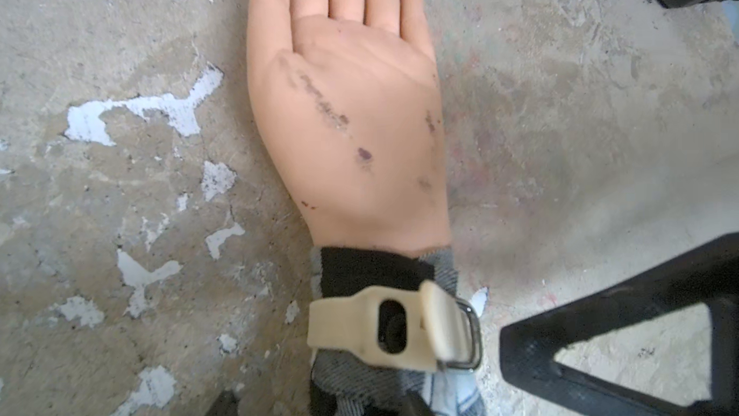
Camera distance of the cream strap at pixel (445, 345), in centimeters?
10.0 centimeters.
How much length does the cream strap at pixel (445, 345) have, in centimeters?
5.4 centimeters.
